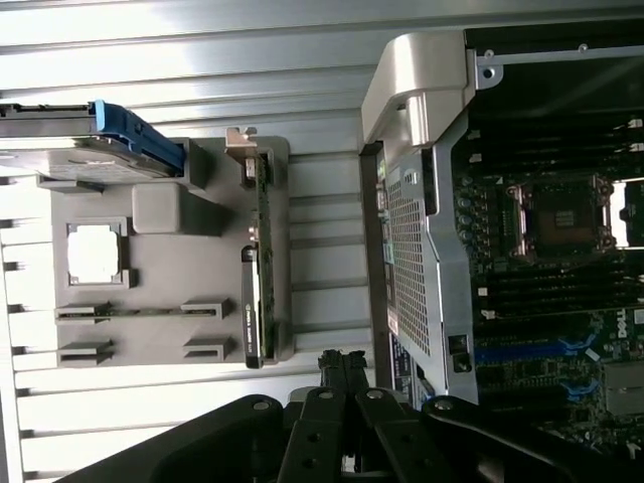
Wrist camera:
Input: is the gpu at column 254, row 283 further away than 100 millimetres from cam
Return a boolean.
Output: true
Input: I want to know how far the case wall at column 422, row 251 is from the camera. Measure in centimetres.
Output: 23.1 centimetres
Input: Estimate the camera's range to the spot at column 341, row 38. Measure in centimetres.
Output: 36.8 centimetres
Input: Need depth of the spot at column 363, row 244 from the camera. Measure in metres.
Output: 0.371 metres
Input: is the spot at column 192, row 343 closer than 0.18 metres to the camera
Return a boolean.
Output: false
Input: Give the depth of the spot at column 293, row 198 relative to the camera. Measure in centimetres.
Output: 37.1 centimetres
